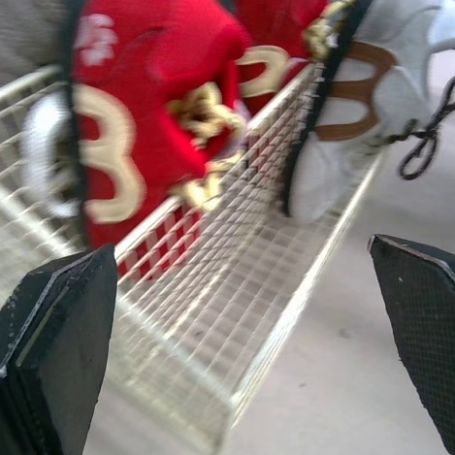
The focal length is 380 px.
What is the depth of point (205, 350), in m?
0.259
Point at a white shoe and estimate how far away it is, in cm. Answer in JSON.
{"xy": [380, 89], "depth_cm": 22.9}
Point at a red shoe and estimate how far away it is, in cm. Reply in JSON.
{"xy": [276, 23], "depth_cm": 22.7}
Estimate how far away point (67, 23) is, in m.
0.136
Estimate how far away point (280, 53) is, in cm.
23.4
